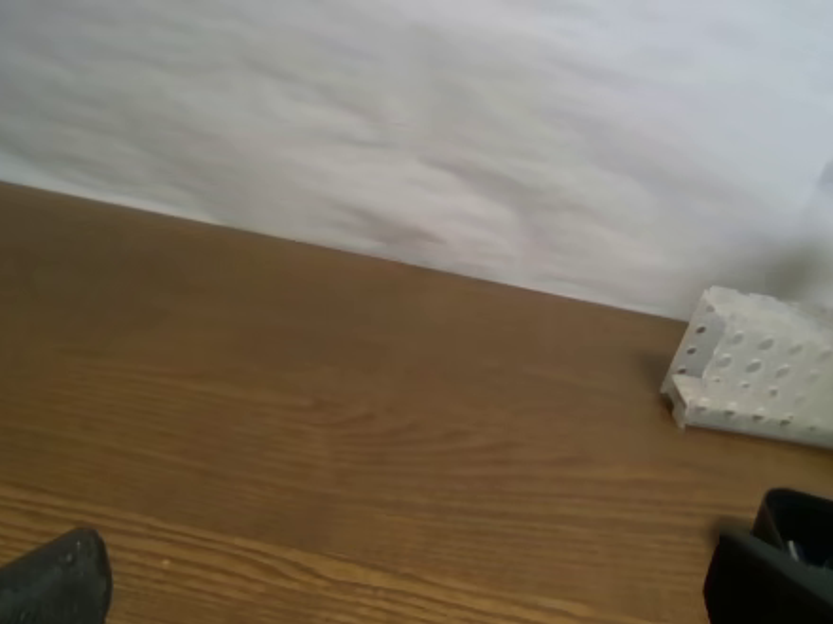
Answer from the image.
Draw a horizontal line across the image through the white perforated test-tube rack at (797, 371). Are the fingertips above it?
No.
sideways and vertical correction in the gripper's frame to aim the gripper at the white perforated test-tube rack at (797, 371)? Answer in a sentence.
Aligning the claw with the white perforated test-tube rack at (797, 371) in the tool frame takes 10.4 in to the right and 5.6 in down.
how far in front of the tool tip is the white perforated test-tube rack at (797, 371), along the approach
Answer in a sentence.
Counting only the direction the gripper points, the white perforated test-tube rack at (797, 371) is ahead of the jaw tips by 13.0 in.
